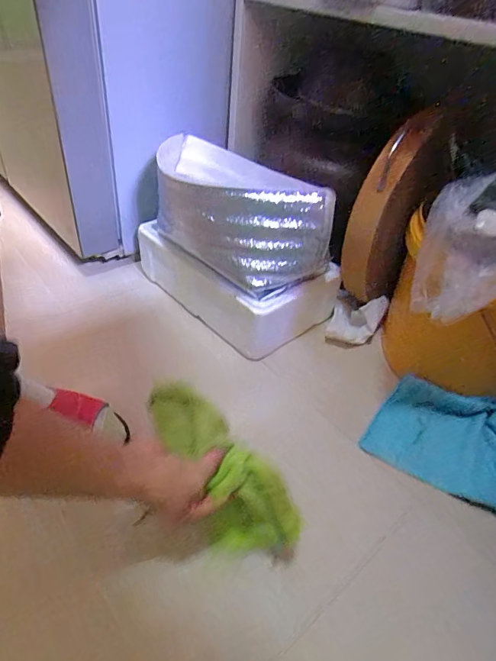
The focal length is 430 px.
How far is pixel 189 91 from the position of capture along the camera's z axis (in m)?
0.733

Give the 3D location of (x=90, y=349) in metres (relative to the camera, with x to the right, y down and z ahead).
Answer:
(-0.294, 0.035, 0.796)

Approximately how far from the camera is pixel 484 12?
481 millimetres

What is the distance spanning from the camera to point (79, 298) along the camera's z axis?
32.25 inches

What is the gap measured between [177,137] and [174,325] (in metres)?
0.333

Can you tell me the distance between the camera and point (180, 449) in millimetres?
432

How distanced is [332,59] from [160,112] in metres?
0.296

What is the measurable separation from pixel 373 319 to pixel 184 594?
1.601 feet

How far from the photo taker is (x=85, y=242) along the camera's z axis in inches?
29.88

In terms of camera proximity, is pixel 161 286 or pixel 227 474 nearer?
pixel 227 474

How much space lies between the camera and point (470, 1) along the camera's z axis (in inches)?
19.20

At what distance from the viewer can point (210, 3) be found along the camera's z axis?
2.234 feet

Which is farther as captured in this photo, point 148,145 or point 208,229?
point 148,145

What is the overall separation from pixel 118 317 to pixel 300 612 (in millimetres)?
567

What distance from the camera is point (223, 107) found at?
0.765 m

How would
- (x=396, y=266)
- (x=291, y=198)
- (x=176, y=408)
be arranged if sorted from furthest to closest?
(x=396, y=266) → (x=291, y=198) → (x=176, y=408)

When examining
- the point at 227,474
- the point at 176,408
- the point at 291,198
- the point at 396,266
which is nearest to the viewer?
the point at 227,474

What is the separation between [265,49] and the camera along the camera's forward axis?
0.726 metres

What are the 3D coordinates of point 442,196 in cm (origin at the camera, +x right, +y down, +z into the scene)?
(24.0, -16.6, 52.8)

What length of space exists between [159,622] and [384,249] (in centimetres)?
59.0

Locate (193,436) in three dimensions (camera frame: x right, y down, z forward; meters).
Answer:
(-0.056, 0.110, 0.440)

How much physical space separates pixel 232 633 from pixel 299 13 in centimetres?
88.5

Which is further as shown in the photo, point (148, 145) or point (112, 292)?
point (112, 292)
